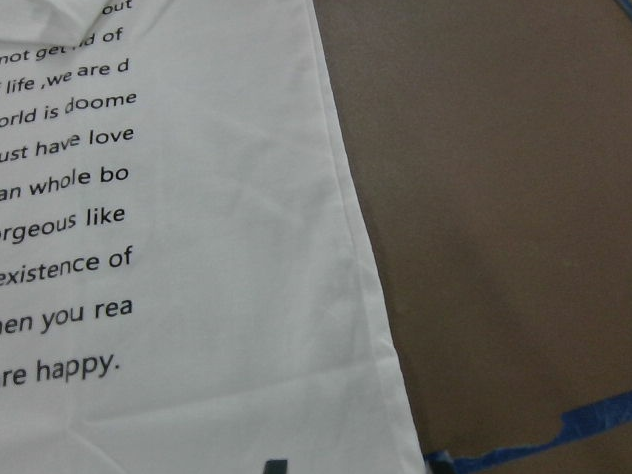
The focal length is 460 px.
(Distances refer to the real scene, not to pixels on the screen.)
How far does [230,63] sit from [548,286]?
0.617 feet

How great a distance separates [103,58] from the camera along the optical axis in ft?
0.835

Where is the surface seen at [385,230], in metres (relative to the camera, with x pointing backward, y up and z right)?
(-0.204, 0.003, 0.031)

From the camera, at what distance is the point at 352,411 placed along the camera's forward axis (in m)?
0.175

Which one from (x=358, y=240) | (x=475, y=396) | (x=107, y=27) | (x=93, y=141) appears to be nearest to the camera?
(x=475, y=396)

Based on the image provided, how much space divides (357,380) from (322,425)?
0.021 meters

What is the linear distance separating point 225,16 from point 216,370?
191 millimetres

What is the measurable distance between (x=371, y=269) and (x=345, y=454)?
0.236 feet

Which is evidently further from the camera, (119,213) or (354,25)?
(354,25)

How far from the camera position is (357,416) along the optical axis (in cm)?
17.4

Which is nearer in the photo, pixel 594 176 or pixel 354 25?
pixel 594 176

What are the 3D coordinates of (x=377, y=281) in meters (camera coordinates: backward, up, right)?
(-0.194, -0.019, 0.026)

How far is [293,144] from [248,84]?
45mm

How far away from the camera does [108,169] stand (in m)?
0.228

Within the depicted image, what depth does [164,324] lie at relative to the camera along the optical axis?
19.6cm

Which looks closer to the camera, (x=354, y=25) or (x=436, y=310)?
(x=436, y=310)

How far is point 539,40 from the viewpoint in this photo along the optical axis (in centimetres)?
23.3

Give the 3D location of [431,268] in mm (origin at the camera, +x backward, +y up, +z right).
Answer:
(-195, -13, 49)

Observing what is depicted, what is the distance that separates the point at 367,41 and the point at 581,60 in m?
0.106

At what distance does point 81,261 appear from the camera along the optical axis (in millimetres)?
210

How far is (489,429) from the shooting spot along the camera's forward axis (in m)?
0.171

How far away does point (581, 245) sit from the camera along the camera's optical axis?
0.632 feet

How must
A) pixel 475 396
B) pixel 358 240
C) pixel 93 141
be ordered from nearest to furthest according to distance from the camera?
pixel 475 396
pixel 358 240
pixel 93 141
